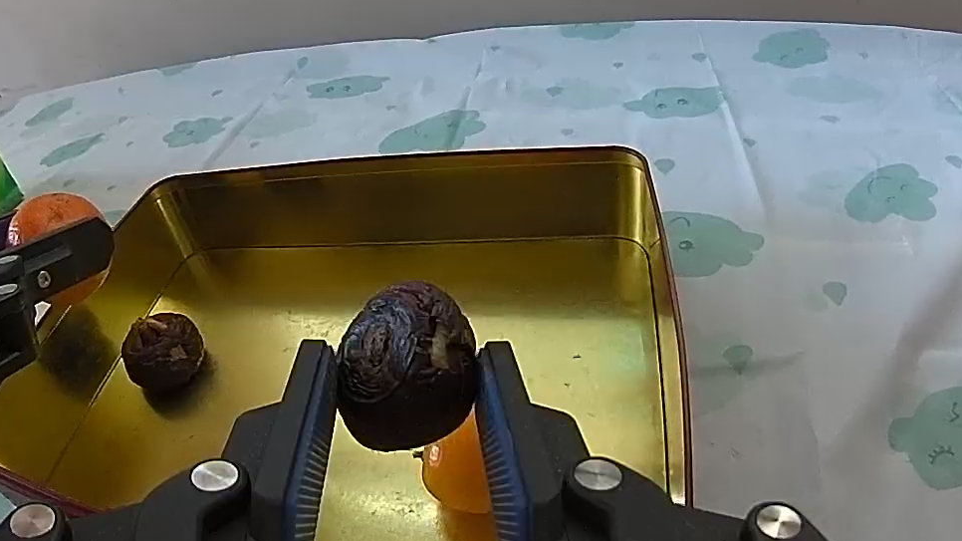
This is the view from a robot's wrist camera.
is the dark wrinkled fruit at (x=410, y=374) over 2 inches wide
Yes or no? no
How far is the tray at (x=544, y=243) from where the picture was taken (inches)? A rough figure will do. ~11 inches
